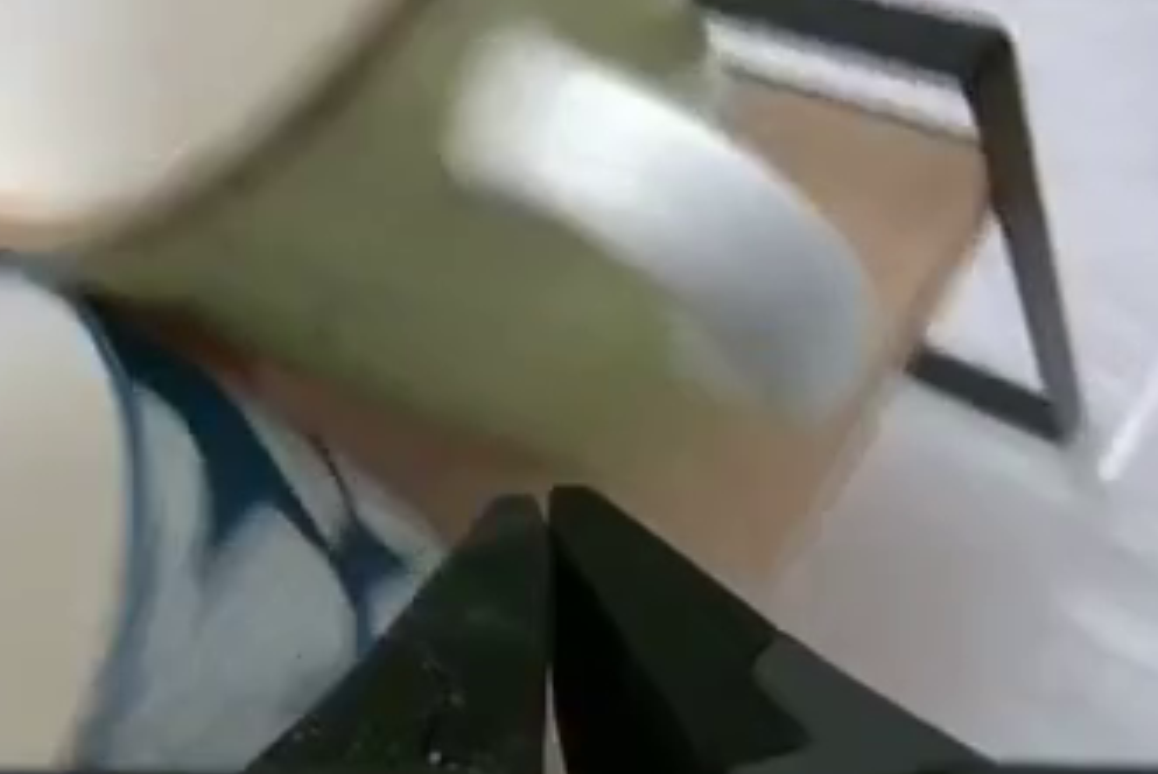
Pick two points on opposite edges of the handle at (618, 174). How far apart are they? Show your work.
Actual size: about 4.9 cm
Endpoints: (475, 56), (860, 376)
Apparent size = sqrt((860 - 475)^2 + (376 - 56)^2) = 501 px
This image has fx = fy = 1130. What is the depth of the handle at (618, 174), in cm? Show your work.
Depth = focal length * actual size / apparent size = 1130 * 4.9 / 501 = 11.1 cm
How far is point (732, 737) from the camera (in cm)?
6.1
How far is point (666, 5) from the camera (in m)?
0.133
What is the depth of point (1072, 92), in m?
0.326
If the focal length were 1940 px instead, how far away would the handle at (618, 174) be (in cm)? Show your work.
Depth = focal length * actual size / apparent size = 1940 * 4.9 / 501 = 19.0 cm
